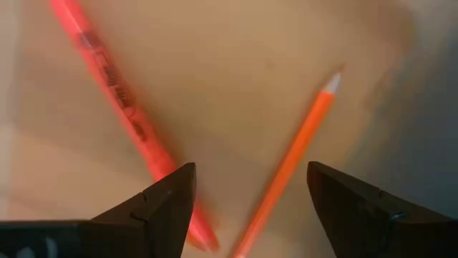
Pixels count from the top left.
**Question:** Shift the hand to face the red pen @ <114, 90>: how much over and up or down? No need to be exact.
**Answer:** Left by 6 cm; up by 4 cm.

**Question:** What distance is the orange pencil @ <295, 155> from the robot's fingertips? No need to be exact.
**Answer:** About 3 cm.

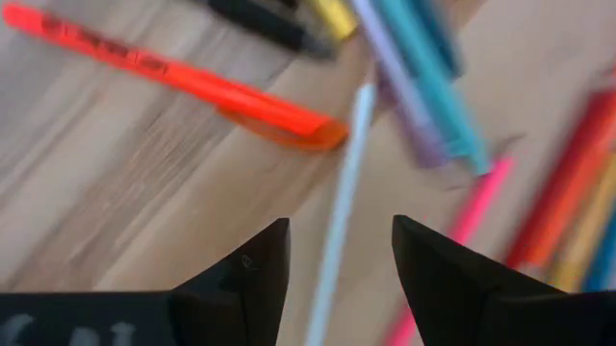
**Question:** Shift the hand to face the orange pen @ <183, 77>: how much over and up or down? No need to be exact.
**Answer:** Left by 6 cm; up by 5 cm.

**Question:** What distance is the white stick @ <345, 183> from the robot's fingertips? No need to be exact.
**Answer:** About 3 cm.

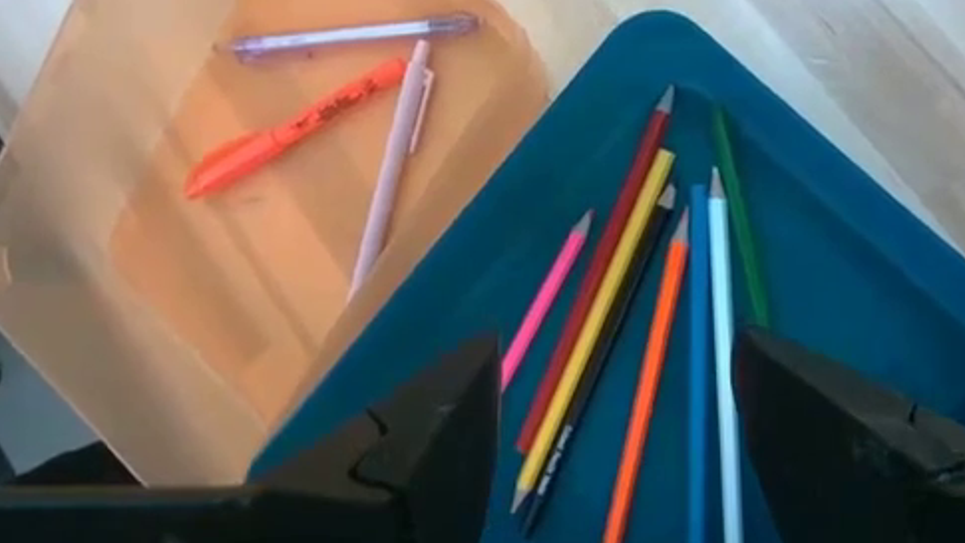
**Question:** What distance is the pencils @ <609, 331> from the robot's fingertips? No need to be exact.
**Answer:** About 17 cm.

